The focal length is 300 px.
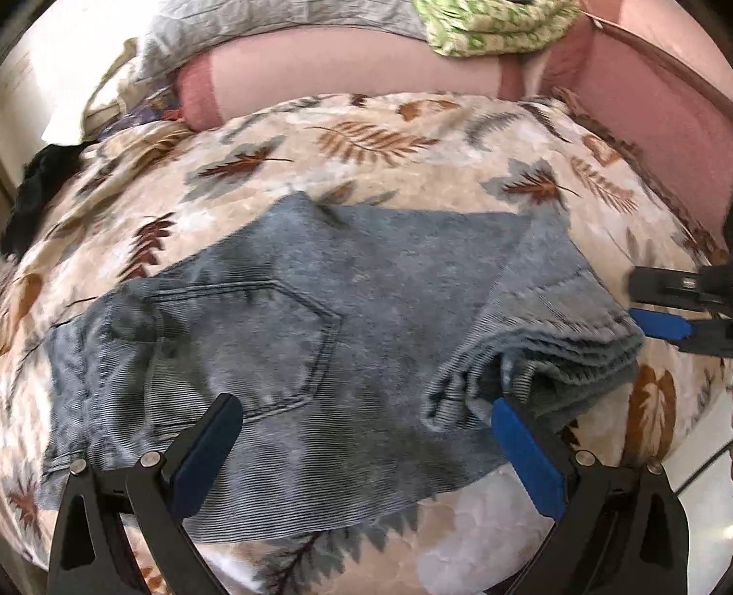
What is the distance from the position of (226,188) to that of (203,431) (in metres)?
0.307

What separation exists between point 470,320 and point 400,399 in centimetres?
7.4

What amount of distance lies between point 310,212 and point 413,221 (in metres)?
0.085

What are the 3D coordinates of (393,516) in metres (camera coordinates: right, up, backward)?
(0.016, -0.122, -0.131)

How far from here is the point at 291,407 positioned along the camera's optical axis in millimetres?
149

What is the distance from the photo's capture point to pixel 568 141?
0.408 metres

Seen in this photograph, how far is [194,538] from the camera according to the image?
3.38 inches

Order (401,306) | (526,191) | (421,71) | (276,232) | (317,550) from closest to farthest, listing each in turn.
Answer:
(317,550)
(401,306)
(276,232)
(526,191)
(421,71)

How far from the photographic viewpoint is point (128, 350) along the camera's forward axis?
0.144 meters

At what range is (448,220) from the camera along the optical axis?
246 mm

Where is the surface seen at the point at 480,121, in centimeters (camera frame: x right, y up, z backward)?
(19.6, 30.8, -41.9)

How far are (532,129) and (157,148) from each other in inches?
26.27

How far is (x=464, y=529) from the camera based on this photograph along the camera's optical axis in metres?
0.125

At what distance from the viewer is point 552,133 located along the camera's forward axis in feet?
1.384

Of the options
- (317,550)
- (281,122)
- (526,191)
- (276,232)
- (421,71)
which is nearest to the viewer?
(317,550)

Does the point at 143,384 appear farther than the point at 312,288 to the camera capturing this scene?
No

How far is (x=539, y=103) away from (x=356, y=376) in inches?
30.21

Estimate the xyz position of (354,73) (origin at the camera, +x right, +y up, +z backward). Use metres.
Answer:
(-0.022, 0.448, -0.464)

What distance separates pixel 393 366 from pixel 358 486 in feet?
0.247

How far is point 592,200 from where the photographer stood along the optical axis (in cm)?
30.2

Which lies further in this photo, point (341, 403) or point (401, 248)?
point (401, 248)

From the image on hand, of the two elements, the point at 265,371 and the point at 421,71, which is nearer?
the point at 265,371

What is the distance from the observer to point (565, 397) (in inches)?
5.45
